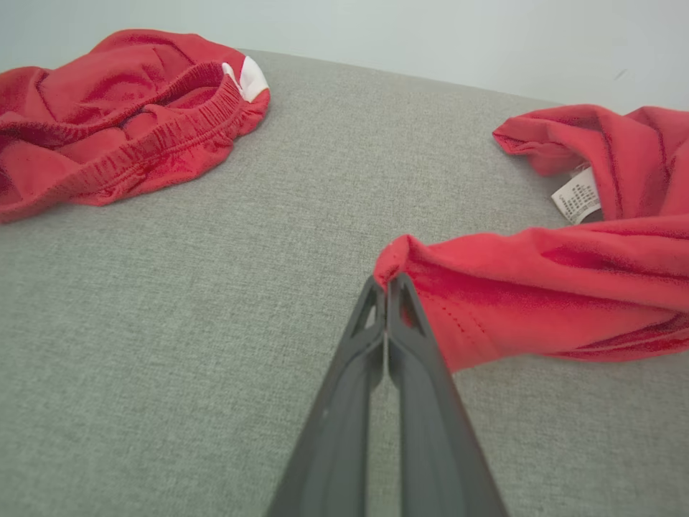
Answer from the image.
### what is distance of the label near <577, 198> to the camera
20.9 cm

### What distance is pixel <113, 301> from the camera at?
17.7 cm

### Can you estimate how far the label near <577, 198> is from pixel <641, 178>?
3.6 cm

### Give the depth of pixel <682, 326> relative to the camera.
14.0 cm

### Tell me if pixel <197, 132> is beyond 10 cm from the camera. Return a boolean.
true

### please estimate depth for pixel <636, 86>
46.8 cm

